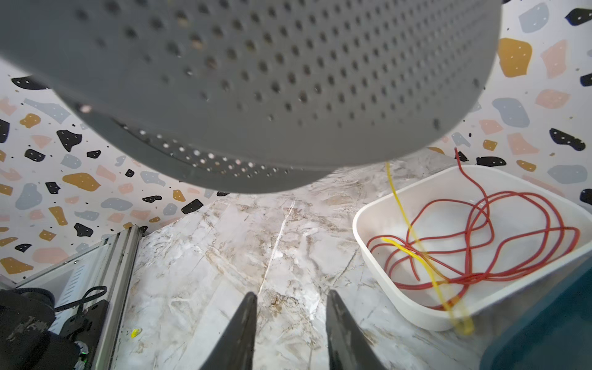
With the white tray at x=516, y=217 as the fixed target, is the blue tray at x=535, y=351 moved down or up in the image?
up

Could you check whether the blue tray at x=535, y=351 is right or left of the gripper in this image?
right

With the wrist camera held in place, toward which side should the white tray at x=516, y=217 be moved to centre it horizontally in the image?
left

